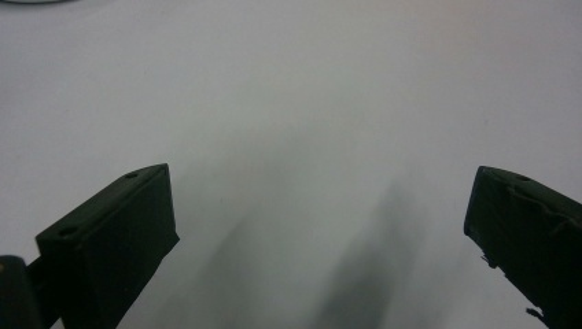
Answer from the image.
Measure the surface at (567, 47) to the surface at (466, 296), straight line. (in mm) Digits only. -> 196
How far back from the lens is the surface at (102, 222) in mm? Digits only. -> 60
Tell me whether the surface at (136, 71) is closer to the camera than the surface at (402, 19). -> yes
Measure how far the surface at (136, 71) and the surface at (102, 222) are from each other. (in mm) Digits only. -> 125
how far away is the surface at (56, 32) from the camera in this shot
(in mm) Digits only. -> 168
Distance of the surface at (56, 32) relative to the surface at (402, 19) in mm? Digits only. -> 213
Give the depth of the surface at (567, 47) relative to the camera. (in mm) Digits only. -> 201
